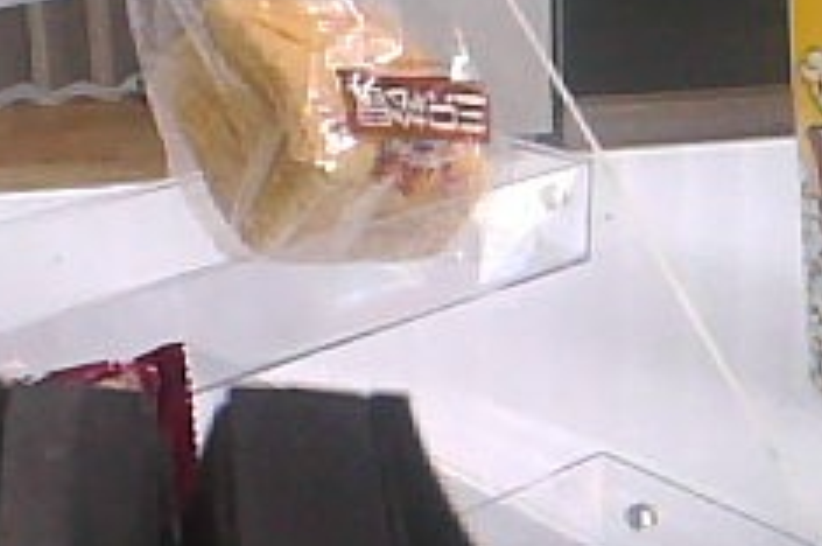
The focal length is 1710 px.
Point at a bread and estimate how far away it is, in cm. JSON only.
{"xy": [313, 180], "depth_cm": 45.1}
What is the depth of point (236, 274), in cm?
44.1
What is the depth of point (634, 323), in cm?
71.4
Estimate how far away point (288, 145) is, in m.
0.454
